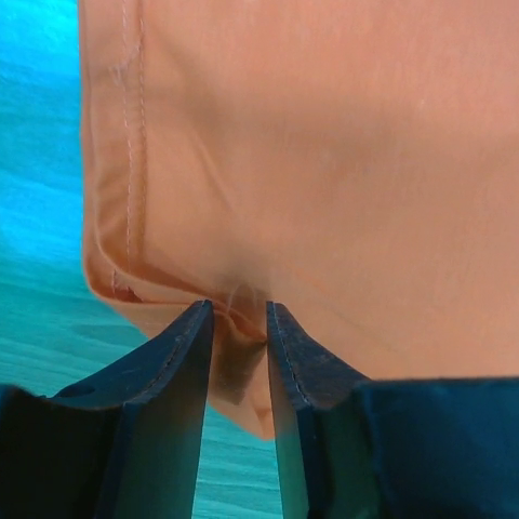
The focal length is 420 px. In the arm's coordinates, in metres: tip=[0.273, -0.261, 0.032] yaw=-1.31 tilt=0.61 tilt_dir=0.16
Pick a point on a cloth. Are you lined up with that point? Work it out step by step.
Cloth: pixel (375, 167)
Spot straight below the gripper: (237, 295)
Gap right in the picture ≈ 0.051 m
Gap up in the picture ≈ 0.048 m
Picture right, in the arm's axes = (cos(yaw), sin(yaw)) = (cos(-1.31), sin(-1.31)) = (0.258, -0.966)
Picture up, in the arm's axes = (-sin(yaw), cos(yaw)) = (0.966, 0.258)
Move = gap right × picture right + gap up × picture up = 0.051 × (0.258, -0.966) + 0.048 × (0.966, 0.258) = (0.060, -0.037) m
New position = tip + move = (0.273, -0.261) + (0.060, -0.037) = (0.333, -0.298) m
Distance to move = √(0.060² + (-0.037)²) = 0.070 m
Lined up (within 0.02 m)? 0.070 ≥ 0.02, so no
